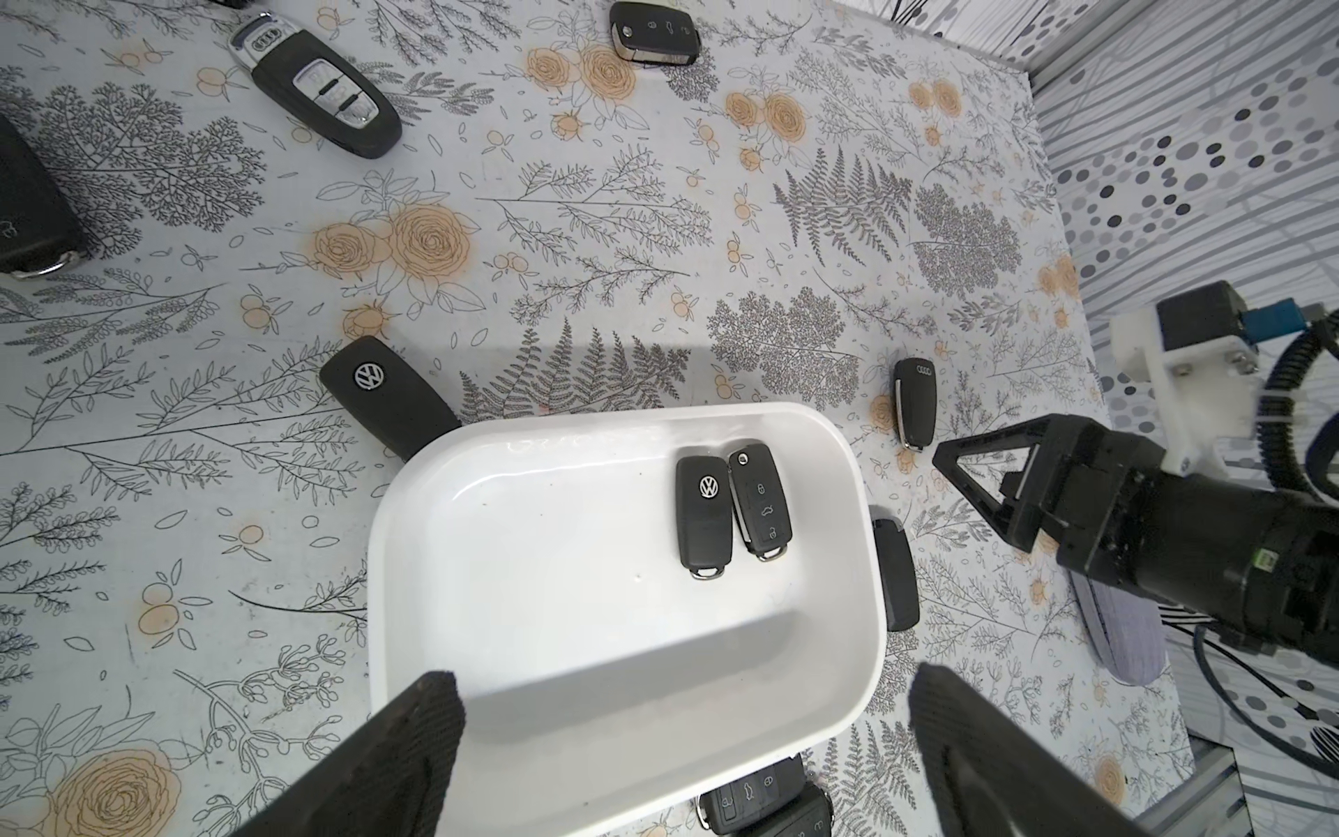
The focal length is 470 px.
Prompt: Can I get the width of the badged fob at (699, 475) (cm)? Reply in plain English.
Response: Around 3.3 centimetres across.

